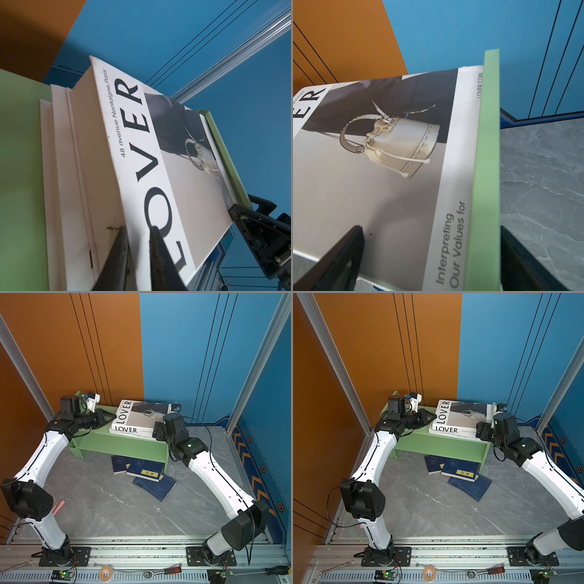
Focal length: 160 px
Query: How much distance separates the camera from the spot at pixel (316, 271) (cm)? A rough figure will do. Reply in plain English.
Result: In this image, the depth of the spot at pixel (316, 271) is roughly 6 centimeters.
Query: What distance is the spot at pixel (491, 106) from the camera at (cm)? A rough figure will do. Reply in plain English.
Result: Relative to the camera, the spot at pixel (491, 106) sits at a depth of 11 centimeters.
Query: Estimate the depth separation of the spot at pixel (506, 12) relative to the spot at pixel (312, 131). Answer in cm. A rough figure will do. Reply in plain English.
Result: From the viewpoint, the spot at pixel (506, 12) is farther than the spot at pixel (312, 131) by approximately 16 centimeters.
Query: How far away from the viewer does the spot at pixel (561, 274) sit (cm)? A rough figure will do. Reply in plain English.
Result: From the look of it, the spot at pixel (561, 274) is 33 centimeters from the camera.
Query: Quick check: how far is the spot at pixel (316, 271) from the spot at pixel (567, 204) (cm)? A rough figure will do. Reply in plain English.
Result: The estimated distance from the spot at pixel (567, 204) to the spot at pixel (316, 271) is 48 centimeters.
